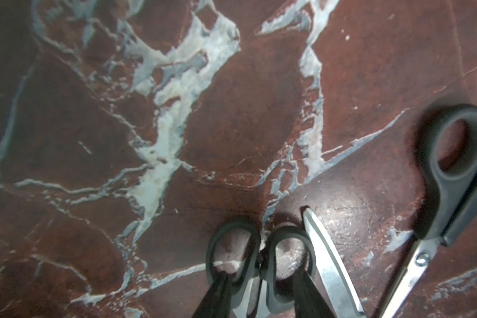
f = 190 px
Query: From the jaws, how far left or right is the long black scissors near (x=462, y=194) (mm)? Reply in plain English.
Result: 102 millimetres to the right, approximately.
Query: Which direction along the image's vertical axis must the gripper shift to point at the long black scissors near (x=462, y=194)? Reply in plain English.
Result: Head up to aim at the long black scissors near (x=462, y=194).
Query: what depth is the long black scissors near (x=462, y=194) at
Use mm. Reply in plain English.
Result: The long black scissors near (x=462, y=194) sits about 98 millimetres away.
